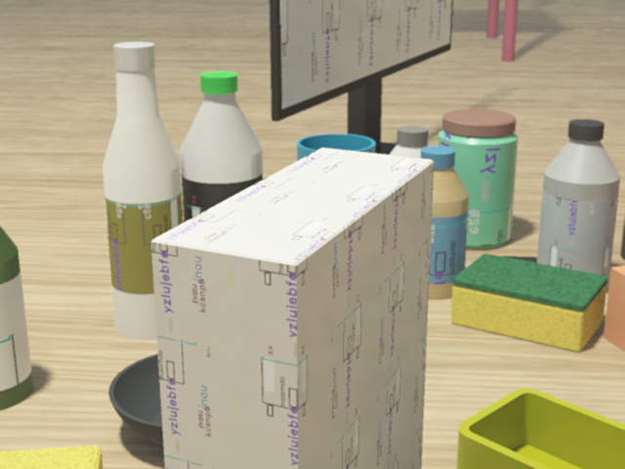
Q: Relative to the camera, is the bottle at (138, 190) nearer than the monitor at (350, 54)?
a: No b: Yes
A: b: Yes
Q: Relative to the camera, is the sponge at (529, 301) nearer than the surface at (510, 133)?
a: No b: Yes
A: b: Yes
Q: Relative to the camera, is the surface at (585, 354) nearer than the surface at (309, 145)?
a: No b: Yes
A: b: Yes
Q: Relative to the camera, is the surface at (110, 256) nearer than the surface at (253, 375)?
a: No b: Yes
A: a: No
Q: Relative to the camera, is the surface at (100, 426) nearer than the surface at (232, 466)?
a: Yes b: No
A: b: No
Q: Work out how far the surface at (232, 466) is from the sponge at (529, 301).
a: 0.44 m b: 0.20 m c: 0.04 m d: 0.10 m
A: a: 0.44 m
